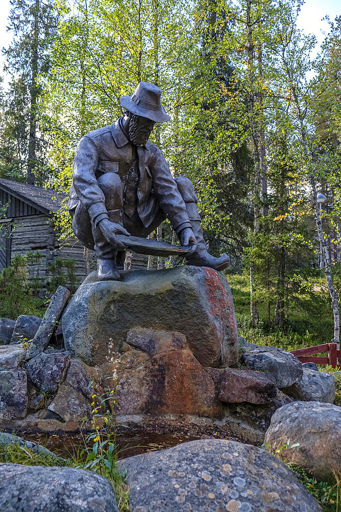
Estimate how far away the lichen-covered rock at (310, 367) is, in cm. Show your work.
Edge pixels: (302, 364), (318, 368)
Physical size ≈ 21.3 cm
Size in pixels = sqrt((318 - 302)^2 + (368 - 364)^2) = 16 px
Focal length ≈ 400 px
Distance = focal length * physical size / size in pixels = 400 * 21.3 / 16 = 532.5 cm
